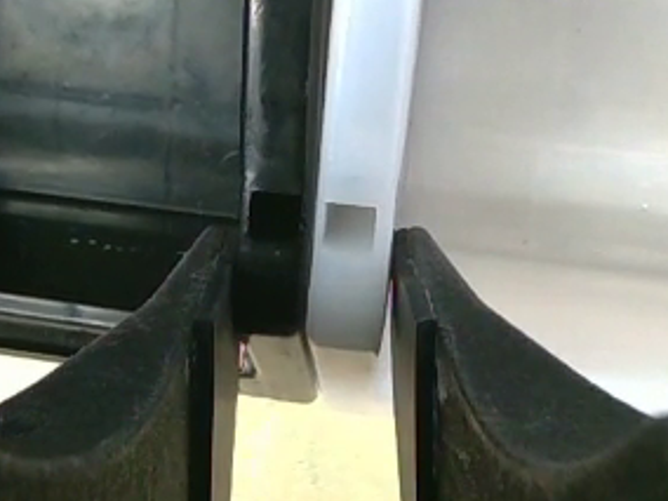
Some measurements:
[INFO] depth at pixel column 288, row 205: 12.5 centimetres
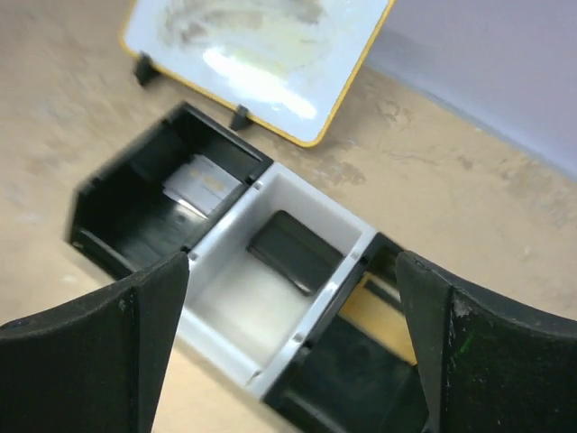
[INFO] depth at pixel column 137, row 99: 45.4 centimetres
